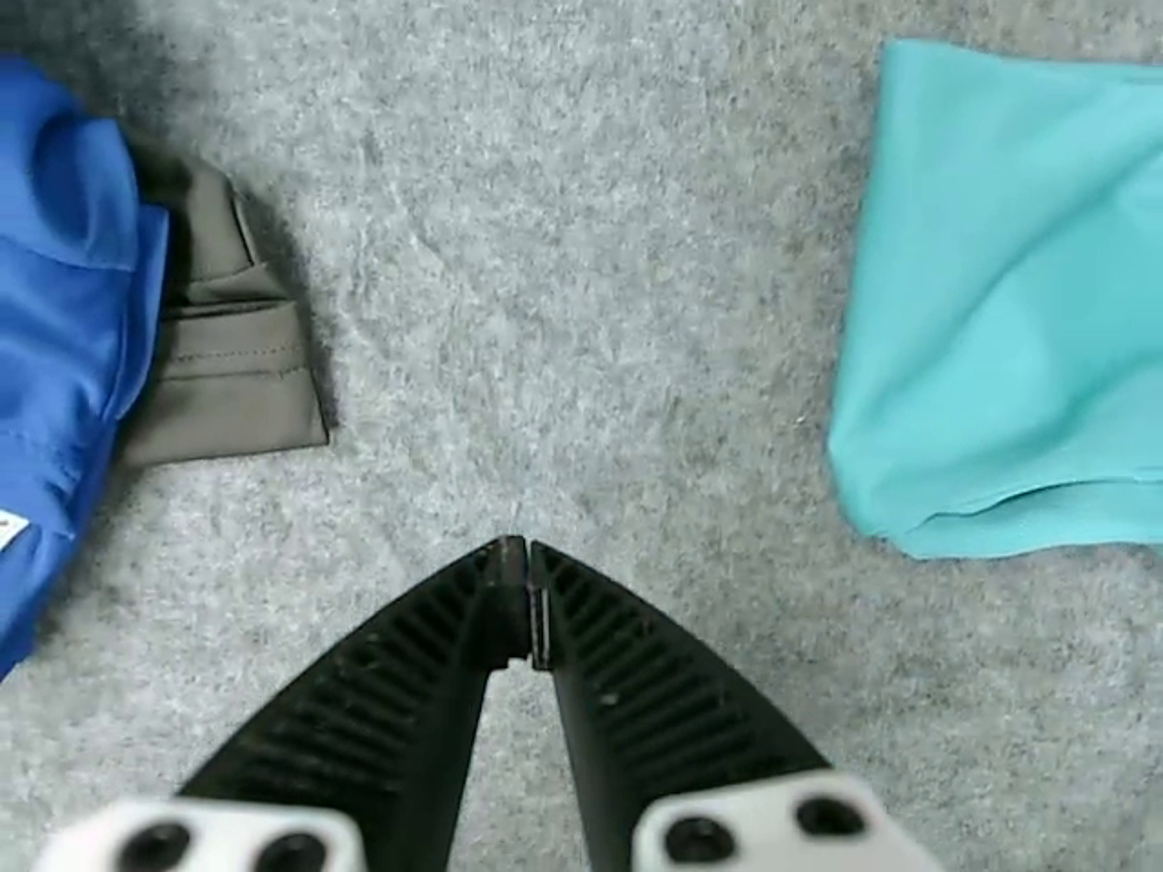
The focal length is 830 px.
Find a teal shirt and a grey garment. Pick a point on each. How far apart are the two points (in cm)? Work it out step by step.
Teal shirt: at (994, 431), depth ≈ 24.3 cm
Grey garment: at (231, 386), depth ≈ 23.4 cm
Offset in the image plane ≈ 22.0 cm
Depth offset = 24.3 − 23.4 = 0.9 cm
Distance = √(offset in the image plane² + depth offset²) = √(22.0² + 0.9²) = 22.0 cm
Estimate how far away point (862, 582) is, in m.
0.264
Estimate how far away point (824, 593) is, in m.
0.264
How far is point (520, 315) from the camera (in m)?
0.242
